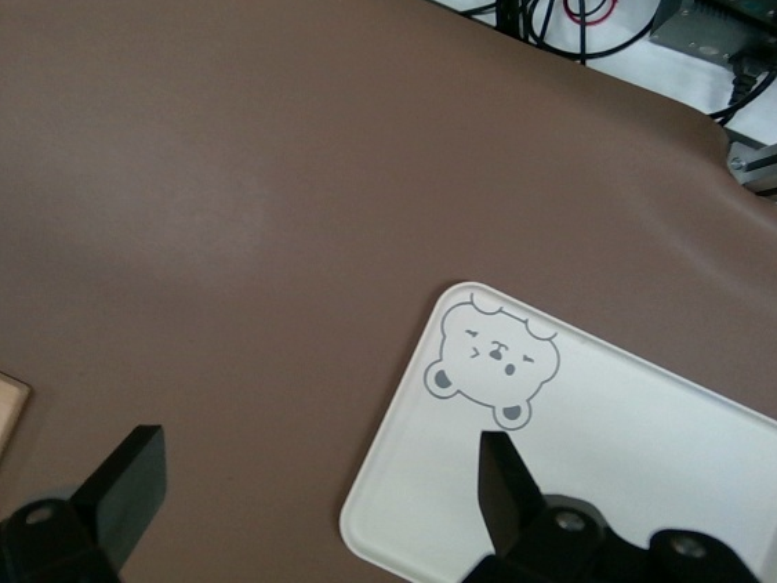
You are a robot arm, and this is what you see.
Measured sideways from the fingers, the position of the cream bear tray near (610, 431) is 243 millimetres to the right.
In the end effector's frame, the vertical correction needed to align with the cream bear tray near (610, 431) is 125 millimetres down.
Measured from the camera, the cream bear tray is 487 millimetres away.
